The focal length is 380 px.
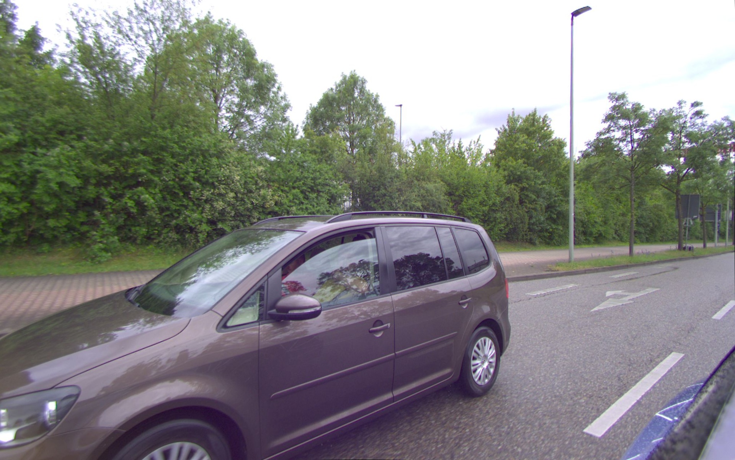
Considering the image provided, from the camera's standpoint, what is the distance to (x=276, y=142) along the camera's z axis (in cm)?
1715

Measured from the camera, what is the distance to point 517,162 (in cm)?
2705

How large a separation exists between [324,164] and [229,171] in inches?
187

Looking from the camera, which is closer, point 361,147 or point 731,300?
point 731,300

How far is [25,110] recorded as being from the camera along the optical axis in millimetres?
11620

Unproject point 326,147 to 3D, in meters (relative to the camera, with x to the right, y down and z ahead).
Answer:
(-1.69, -3.57, 17.91)

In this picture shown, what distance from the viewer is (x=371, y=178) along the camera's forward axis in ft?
65.6

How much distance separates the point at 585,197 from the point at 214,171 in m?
32.0

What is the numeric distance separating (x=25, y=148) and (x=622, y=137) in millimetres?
24041

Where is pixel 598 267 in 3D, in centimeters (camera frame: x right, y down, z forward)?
(928, 159, 1494)

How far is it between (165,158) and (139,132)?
1242mm

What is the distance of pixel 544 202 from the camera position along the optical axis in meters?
24.9

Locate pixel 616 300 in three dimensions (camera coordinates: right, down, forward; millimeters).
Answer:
(5410, 1536, 8107)

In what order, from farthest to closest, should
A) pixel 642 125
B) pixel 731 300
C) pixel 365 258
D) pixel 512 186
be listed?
pixel 512 186 > pixel 642 125 > pixel 731 300 > pixel 365 258

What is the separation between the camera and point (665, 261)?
19163mm

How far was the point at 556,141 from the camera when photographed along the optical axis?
2759cm

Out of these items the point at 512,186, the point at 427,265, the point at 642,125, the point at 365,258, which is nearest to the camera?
the point at 365,258

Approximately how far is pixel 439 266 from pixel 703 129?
2910 centimetres

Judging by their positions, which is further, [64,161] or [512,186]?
[512,186]

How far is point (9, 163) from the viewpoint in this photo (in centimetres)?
1031

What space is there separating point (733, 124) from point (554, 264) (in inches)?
675

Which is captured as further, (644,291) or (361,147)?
(361,147)

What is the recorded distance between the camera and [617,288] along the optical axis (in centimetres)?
991
